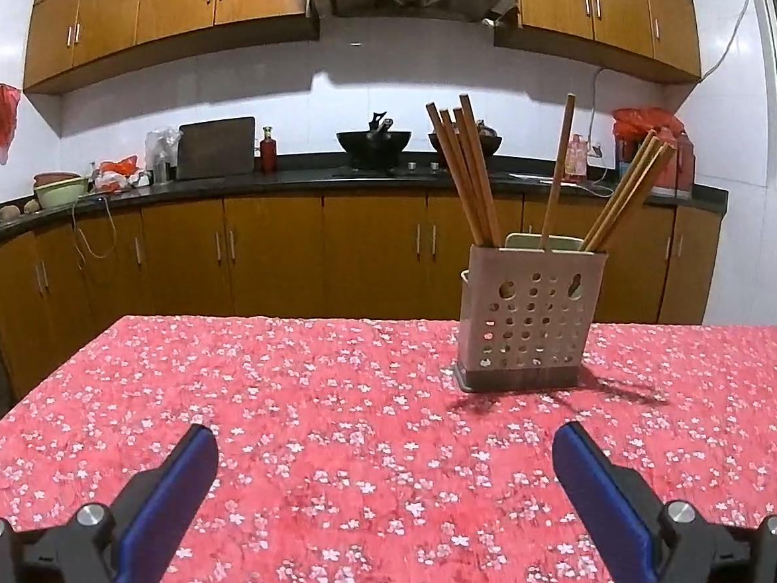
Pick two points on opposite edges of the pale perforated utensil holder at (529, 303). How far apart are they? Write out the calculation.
Actual span ≈ 15.8 cm
Edge pixels: (523, 390), (536, 234)
Apparent span = sqrt((536 - 523)^2 + (390 - 234)^2) = 157 px
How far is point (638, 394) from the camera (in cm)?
37.1
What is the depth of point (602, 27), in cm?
135.1
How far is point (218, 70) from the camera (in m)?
1.690
